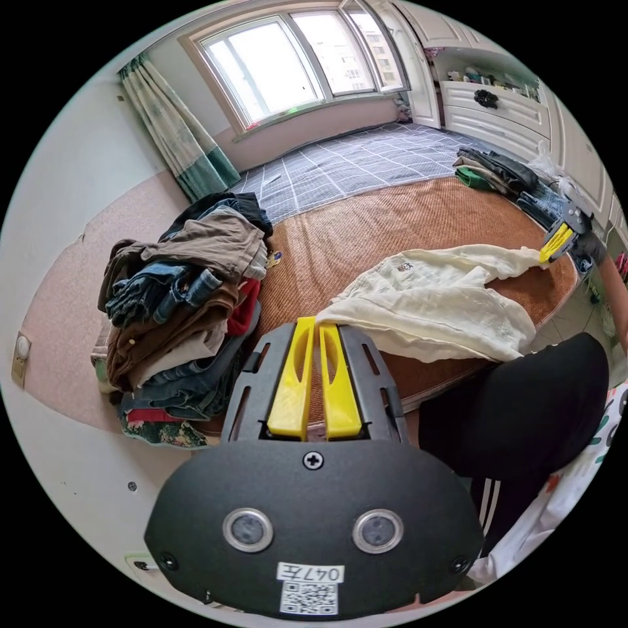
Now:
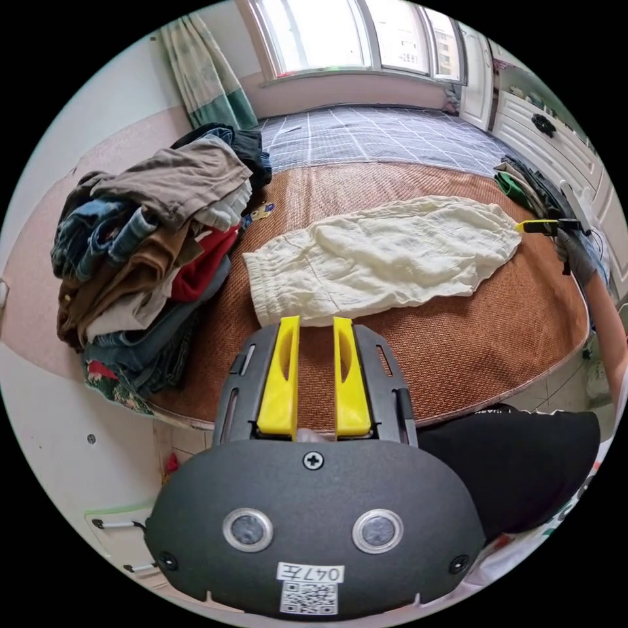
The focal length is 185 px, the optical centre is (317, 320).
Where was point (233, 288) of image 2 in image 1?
[266, 323]
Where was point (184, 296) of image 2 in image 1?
[237, 330]
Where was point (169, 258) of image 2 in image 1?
[234, 301]
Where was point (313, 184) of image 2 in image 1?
[307, 229]
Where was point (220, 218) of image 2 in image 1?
[257, 272]
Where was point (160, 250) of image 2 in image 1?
[228, 296]
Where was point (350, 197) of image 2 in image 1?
[340, 233]
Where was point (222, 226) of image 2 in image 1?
[258, 276]
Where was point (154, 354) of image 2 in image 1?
[218, 377]
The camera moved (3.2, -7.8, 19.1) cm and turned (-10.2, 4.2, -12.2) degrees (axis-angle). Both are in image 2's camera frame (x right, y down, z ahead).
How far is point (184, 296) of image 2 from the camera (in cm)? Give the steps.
Match in image 1: (237, 330)
Lens distortion: too large to triangulate
Depth ≈ 43.7 cm
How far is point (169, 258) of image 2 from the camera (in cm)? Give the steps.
Match in image 1: (234, 301)
Lens distortion: too large to triangulate
Depth ≈ 27.9 cm
